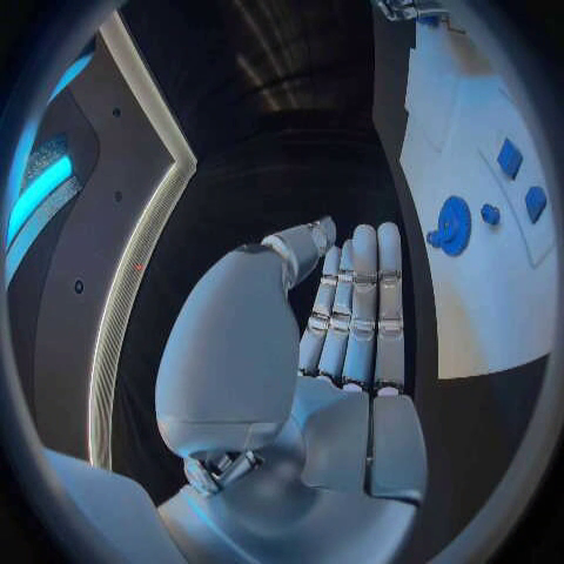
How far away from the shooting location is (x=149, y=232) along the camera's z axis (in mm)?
1097

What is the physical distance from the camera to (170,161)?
1288mm

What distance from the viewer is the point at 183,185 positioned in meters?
1.404

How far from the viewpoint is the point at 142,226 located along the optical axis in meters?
1.048

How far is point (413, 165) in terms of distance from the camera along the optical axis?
0.771 ft

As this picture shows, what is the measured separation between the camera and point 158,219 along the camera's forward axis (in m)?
1.166
